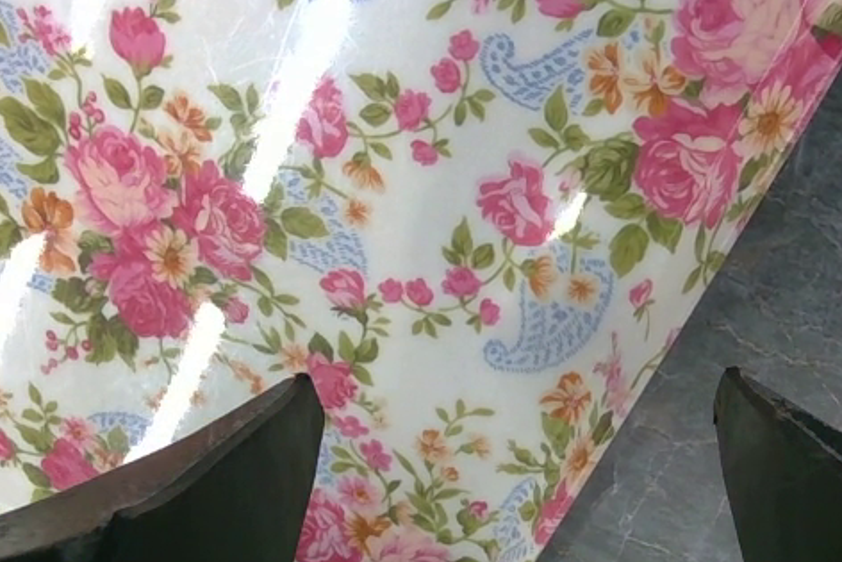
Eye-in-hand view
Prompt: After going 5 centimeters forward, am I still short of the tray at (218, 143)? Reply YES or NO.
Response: YES.

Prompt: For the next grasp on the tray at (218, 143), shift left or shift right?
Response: My answer: left.

